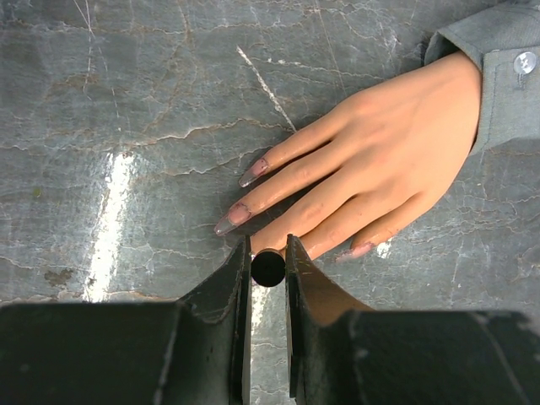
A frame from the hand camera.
Which has the lower depth value, point 522,250 or point 132,94? point 132,94
Give an estimate of the distance between point 522,250 and point 475,281. ~1.9 inches
Could you estimate how far point 208,288 is from the camera? ~3.6 inches
From the camera, how far is point 276,82? ~7.7 inches
How much distance separates the camera from point 475,281? ~9.9 inches
